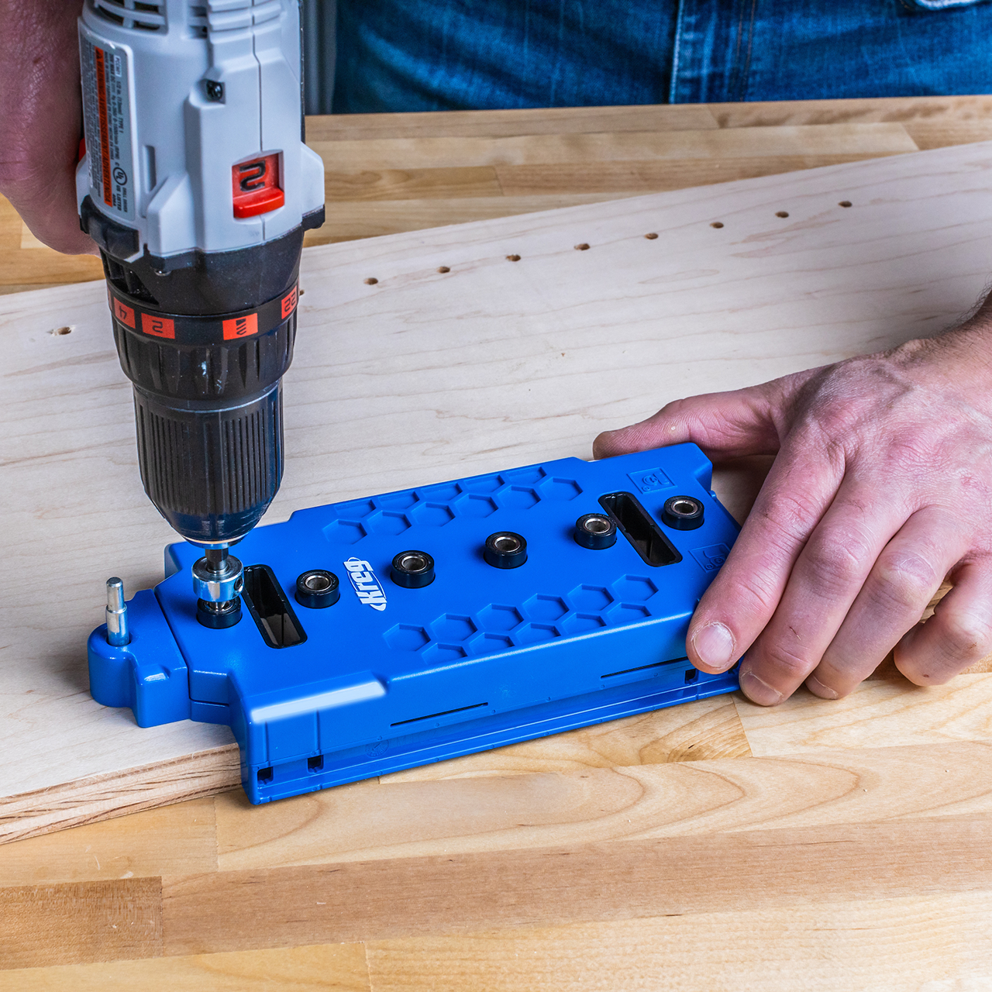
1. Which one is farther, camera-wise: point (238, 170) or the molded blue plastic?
Comparing point (238, 170) with the molded blue plastic, the object at greater depth is the molded blue plastic.
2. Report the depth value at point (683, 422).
The distance between the camera and point (683, 422) comes out to 715 mm.
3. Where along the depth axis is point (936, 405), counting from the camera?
The camera is separated from point (936, 405) by 692 mm.
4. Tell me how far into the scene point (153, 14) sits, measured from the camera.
Relative to the camera, point (153, 14) sits at a depth of 484 mm.
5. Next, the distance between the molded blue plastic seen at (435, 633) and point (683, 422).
Point (683, 422) lies at a distance from the molded blue plastic seen at (435, 633) of about 159 mm.
